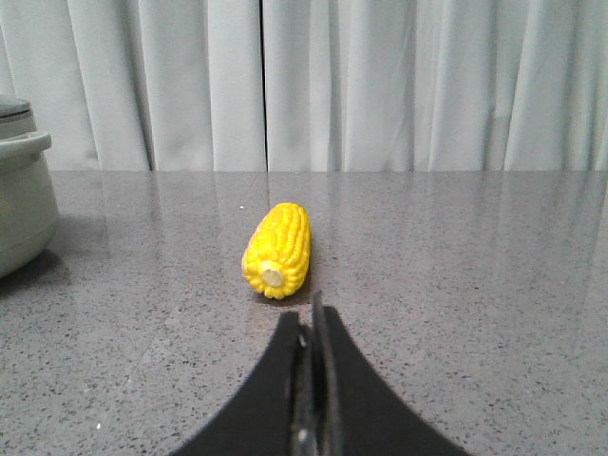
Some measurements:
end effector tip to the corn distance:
235 millimetres
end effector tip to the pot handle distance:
318 millimetres
